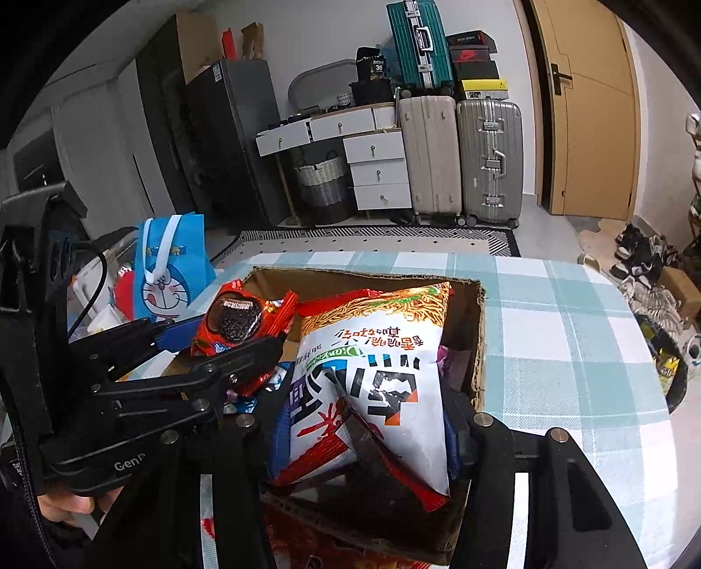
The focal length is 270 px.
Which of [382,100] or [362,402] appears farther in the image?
[382,100]

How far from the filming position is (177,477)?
4.5 centimetres

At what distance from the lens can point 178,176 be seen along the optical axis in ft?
6.92

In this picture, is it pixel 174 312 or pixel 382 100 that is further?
pixel 382 100

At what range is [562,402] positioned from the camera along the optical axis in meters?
0.17

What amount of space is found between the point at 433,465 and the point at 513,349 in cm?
20.5

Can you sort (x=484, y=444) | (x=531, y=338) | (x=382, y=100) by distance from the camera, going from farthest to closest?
1. (x=382, y=100)
2. (x=531, y=338)
3. (x=484, y=444)

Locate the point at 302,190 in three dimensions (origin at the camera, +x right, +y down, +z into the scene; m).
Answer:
(-0.433, -0.812, 1.778)

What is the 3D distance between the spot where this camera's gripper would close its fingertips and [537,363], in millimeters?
181

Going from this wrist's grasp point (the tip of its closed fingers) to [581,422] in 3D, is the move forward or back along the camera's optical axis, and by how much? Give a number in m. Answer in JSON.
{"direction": "forward", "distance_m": 0.022}

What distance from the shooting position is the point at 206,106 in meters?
1.43

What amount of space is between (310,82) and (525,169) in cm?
179.5

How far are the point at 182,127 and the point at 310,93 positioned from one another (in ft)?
4.27

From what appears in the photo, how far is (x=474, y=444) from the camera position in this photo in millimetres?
65

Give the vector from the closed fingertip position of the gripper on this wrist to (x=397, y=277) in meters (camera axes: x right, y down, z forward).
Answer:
(0.021, -0.054, 0.049)

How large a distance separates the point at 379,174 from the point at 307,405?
5.477 feet

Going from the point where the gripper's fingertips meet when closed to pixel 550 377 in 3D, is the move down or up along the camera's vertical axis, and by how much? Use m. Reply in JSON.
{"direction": "down", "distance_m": 0.030}

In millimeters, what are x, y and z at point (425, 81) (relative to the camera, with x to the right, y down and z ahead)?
(345, -1235, 1086)

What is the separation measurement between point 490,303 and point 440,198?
1.39 m

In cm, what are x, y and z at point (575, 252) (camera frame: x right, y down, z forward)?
(117.9, -28.4, 113.5)

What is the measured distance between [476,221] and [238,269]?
4.659 feet

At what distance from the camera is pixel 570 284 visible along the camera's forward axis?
27.8 centimetres

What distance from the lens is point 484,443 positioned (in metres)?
0.06

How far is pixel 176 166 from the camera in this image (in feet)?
6.65

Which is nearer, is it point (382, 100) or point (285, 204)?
point (382, 100)

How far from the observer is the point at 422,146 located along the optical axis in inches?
51.72

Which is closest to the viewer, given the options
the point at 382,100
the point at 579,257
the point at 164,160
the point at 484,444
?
the point at 484,444
